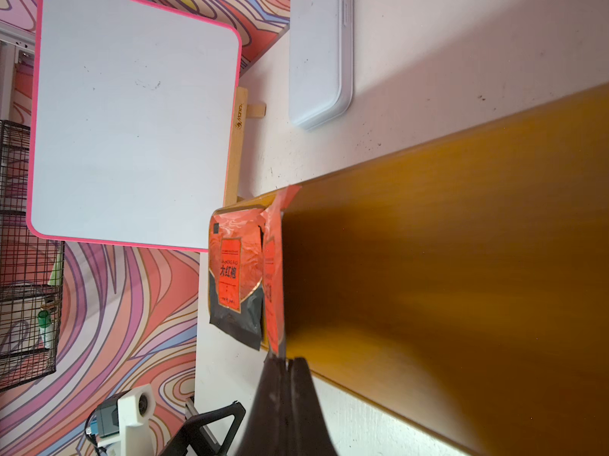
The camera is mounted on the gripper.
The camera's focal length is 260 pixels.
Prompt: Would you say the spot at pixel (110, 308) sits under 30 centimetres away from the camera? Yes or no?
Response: No.

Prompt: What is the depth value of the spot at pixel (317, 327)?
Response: Approx. 13.2 centimetres.

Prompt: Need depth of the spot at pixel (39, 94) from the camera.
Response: Approx. 34.0 centimetres.

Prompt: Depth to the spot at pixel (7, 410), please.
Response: Approx. 44.2 centimetres.

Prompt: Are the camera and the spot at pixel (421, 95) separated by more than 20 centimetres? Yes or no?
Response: Yes.

